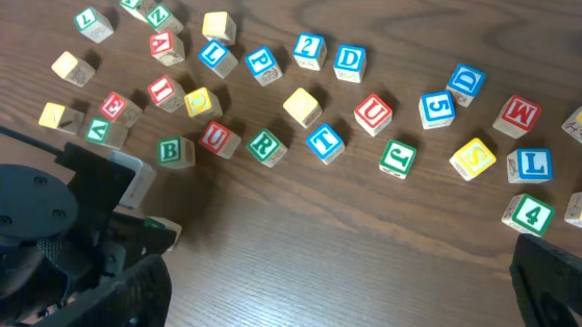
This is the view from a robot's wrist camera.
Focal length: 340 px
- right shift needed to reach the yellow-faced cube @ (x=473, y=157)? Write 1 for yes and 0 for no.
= 1
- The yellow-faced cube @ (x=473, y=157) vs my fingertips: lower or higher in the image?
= higher
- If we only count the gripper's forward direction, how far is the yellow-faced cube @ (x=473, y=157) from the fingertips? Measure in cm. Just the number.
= 22.9
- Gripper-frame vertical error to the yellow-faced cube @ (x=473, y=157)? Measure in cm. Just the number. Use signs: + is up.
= -7.5
